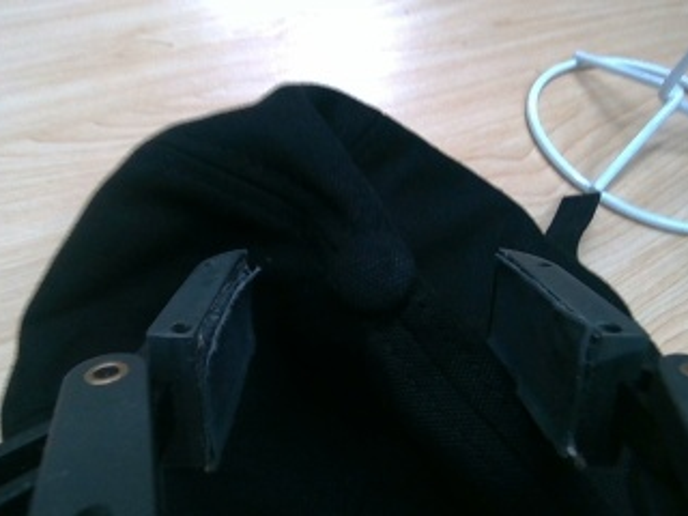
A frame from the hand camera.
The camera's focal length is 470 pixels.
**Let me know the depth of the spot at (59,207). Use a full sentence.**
The spot at (59,207) has a depth from the camera of 19.6 centimetres.

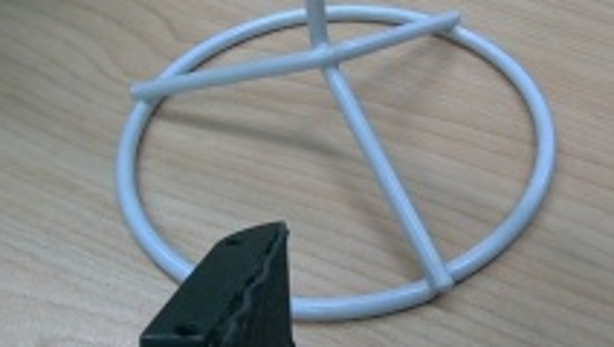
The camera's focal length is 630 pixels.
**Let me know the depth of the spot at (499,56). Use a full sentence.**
The spot at (499,56) has a depth from the camera of 21.6 centimetres.

